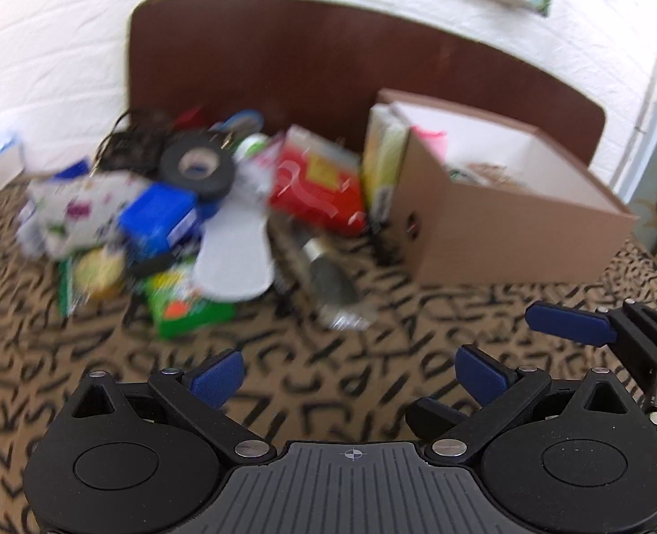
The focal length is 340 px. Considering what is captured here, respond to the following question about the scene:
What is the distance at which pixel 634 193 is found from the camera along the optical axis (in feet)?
2.103

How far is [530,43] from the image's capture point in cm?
40.7

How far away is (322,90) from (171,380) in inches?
17.11

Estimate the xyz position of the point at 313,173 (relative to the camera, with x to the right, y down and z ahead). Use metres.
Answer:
(-0.017, -0.100, 0.353)

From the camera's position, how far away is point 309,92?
42.1cm

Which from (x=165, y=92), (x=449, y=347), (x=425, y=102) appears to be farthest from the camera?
(x=425, y=102)

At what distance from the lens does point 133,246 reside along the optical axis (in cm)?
25.3

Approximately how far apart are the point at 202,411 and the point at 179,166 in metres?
0.268

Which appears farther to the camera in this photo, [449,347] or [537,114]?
[537,114]

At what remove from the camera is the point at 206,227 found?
0.962ft

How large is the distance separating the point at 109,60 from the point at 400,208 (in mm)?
461

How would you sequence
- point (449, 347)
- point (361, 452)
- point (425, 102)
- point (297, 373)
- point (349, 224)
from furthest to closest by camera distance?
point (425, 102) → point (349, 224) → point (449, 347) → point (297, 373) → point (361, 452)

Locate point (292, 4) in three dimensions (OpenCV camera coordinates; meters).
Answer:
(-0.053, -0.339, 0.336)

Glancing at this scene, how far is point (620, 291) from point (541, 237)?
25.3 centimetres

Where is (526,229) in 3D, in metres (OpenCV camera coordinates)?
(0.183, -0.036, 0.273)

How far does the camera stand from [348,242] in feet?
1.130

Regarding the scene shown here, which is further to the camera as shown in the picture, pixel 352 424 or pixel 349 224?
pixel 349 224

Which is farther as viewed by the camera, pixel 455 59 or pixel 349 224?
pixel 455 59

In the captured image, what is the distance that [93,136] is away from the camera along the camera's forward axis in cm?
40.3

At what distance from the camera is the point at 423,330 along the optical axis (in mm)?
268

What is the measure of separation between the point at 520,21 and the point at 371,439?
62.8 cm

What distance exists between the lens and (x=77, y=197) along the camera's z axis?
22.0cm

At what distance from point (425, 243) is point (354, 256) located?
0.074 m
